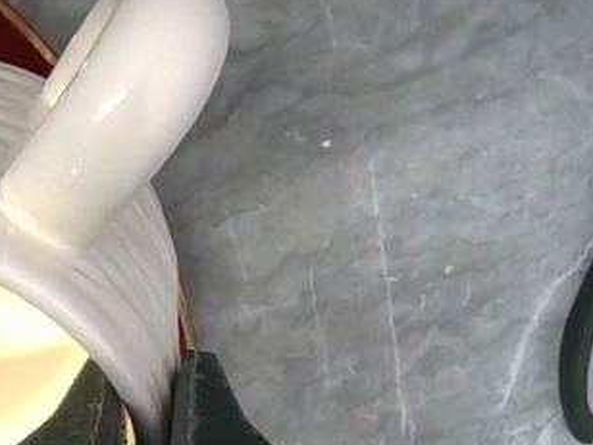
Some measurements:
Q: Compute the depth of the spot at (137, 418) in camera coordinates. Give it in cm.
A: About 10.8 centimetres
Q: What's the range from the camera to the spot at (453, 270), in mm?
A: About 259 millimetres
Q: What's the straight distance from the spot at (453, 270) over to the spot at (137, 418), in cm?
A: About 16.6 centimetres
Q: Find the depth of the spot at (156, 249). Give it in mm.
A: About 144 millimetres
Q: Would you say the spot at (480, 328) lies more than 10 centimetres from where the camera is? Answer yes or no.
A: Yes
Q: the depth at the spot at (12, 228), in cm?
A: About 10.8 centimetres
